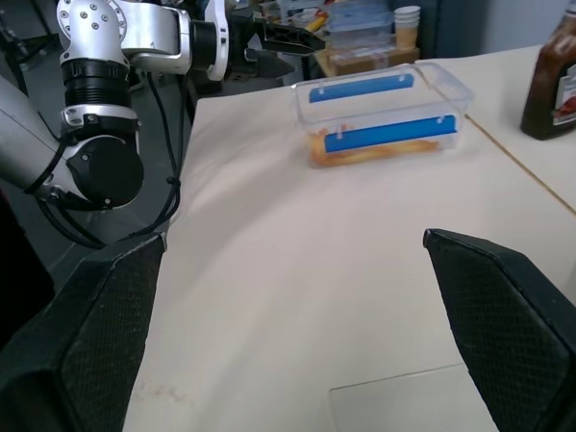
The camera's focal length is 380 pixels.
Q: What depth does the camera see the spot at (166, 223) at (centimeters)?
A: ~42.4cm
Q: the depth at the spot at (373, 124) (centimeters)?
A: ~41.0cm
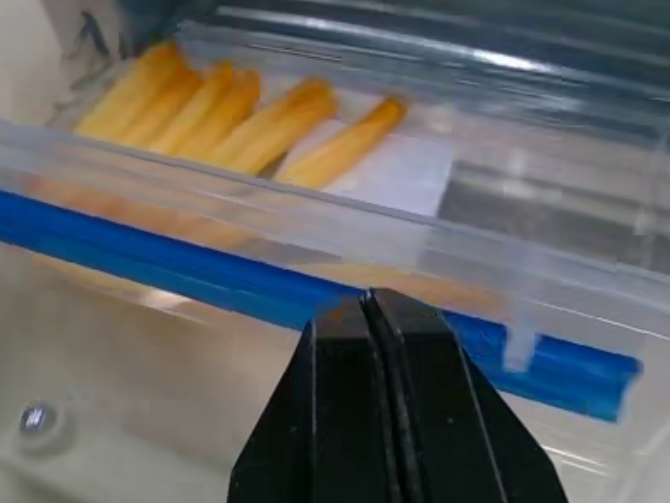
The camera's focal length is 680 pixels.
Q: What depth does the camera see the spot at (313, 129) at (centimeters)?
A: ~22.0cm
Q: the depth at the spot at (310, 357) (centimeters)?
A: ~7.3cm
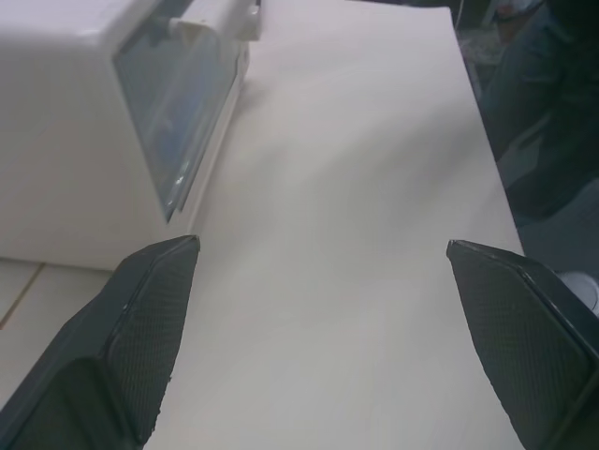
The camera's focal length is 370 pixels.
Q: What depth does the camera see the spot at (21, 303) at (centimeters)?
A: ~26.3cm
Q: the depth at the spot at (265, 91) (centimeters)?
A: ~43.9cm
